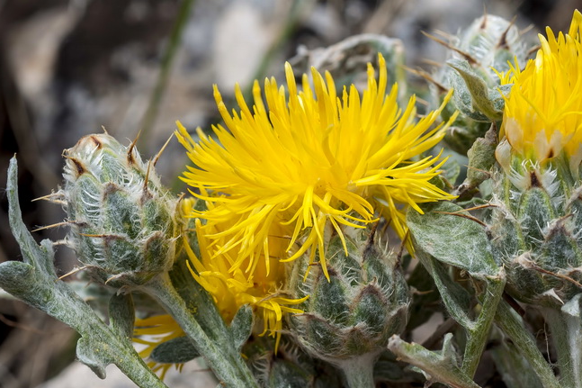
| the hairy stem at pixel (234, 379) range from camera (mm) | 145 |
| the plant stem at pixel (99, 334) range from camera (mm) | 143 |
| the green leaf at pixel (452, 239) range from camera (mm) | 140 |
